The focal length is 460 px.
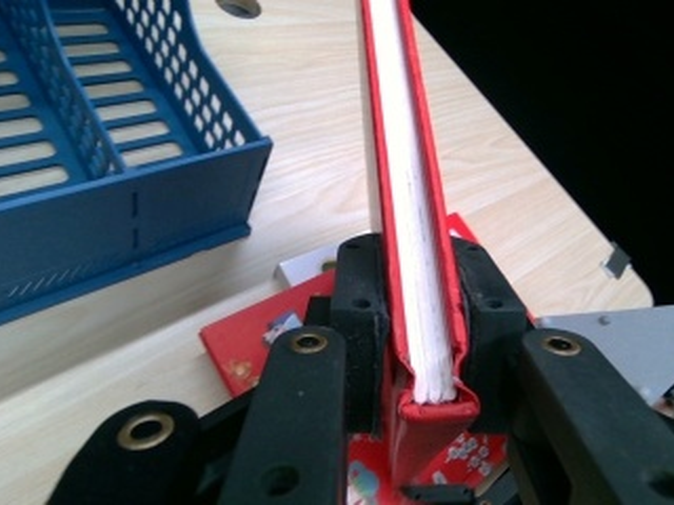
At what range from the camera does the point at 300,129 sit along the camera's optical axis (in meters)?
0.44

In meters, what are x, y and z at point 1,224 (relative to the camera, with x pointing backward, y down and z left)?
(-0.217, -0.013, 0.152)

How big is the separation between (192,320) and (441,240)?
255 millimetres

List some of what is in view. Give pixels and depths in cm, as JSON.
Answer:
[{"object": "white page block", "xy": [418, 264], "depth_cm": 8.9}]

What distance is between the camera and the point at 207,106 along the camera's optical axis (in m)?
0.34

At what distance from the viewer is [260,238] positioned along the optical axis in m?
0.36

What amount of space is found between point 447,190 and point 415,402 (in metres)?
0.40

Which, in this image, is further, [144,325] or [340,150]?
[340,150]

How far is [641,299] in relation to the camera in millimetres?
476

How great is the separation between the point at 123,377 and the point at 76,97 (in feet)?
0.55

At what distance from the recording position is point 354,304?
0.273ft

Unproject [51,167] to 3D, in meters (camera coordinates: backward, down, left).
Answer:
(-0.332, -0.059, 0.198)

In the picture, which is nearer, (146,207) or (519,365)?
(519,365)

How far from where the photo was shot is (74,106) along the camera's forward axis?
29.2 centimetres

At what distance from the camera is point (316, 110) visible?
0.46m

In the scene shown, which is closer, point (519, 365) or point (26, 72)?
point (519, 365)

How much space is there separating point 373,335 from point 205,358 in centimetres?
24.4

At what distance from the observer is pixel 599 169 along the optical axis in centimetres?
94.7
